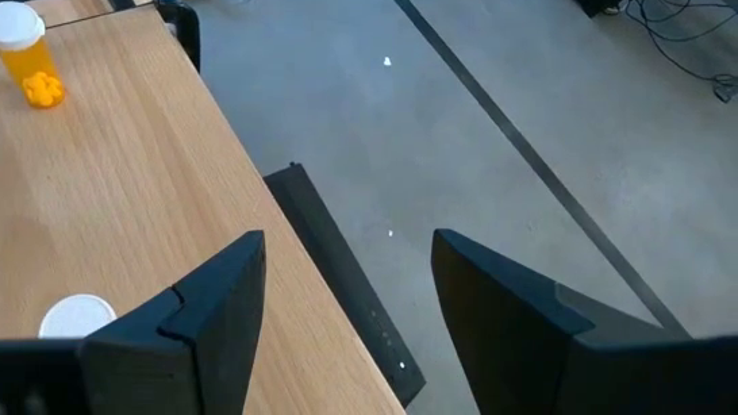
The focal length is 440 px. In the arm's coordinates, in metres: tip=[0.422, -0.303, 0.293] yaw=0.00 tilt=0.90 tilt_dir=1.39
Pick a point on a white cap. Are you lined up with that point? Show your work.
White cap: at (10, 20)
Spot straight below the gripper: (271, 340)
Gap right in the picture ≈ -0.146 m
Gap up in the picture ≈ 0.131 m
Picture right, in the arm's axes = (cos(yaw), sin(yaw)) = (cos(0.00), sin(0.00)) = (1.000, 0.000)
Picture up, in the arm's axes = (-sin(yaw), cos(yaw)) = (0.000, 1.000)
Move = gap right × picture right + gap up × picture up = -0.146 × (1.000, 0.000) + 0.131 × (0.000, 1.000) = (-0.146, 0.131) m
New position = tip + move = (0.422, -0.303) + (-0.146, 0.131) = (0.276, -0.172) m
Distance to move = √((-0.146)² + 0.131²) = 0.196 m
Lined up (within 0.02 m)? 0.196 ≥ 0.02, so no
